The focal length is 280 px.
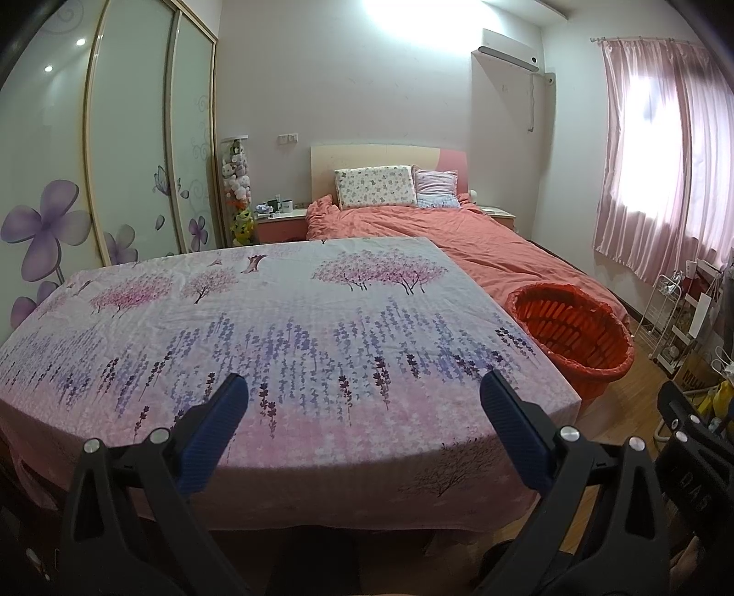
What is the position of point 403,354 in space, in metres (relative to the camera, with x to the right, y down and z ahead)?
(0.045, 0.066, 0.331)

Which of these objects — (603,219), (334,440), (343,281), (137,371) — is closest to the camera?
(334,440)

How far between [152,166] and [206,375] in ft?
5.047

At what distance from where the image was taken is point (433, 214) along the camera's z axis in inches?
80.83

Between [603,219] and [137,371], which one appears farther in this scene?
[603,219]

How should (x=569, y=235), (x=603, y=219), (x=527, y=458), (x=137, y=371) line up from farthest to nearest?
(x=569, y=235)
(x=603, y=219)
(x=137, y=371)
(x=527, y=458)

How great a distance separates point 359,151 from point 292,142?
591mm

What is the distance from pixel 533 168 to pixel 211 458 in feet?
11.556

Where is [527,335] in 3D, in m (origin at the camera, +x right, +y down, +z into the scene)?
(0.231, 0.052, 0.355)

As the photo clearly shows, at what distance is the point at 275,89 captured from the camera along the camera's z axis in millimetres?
1827

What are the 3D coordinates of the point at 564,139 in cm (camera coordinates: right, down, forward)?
(214.2, -172.2, 211.9)

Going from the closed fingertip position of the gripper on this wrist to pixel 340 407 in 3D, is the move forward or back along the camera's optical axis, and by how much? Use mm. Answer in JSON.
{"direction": "forward", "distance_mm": 129}

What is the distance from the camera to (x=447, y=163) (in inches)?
92.27

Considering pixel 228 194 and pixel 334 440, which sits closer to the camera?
pixel 334 440

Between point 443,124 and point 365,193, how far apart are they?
43.13 inches

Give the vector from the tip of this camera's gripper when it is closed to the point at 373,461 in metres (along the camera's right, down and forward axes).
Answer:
(0.007, 0.101, 0.077)

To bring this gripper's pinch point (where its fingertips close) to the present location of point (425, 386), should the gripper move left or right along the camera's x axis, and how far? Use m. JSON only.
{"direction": "right", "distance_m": 0.064}

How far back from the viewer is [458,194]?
2.437 metres

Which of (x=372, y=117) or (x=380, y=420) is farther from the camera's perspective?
(x=372, y=117)

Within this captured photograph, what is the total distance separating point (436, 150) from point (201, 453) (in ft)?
8.936

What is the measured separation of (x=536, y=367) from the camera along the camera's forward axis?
0.968ft

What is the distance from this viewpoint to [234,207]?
211.8 centimetres

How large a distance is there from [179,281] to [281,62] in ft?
7.755

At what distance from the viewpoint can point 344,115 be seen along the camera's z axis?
2.070 metres

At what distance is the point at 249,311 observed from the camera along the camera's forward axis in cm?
40.2

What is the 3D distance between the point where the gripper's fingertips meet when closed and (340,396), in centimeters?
15.8

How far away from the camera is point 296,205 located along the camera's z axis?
2.366m
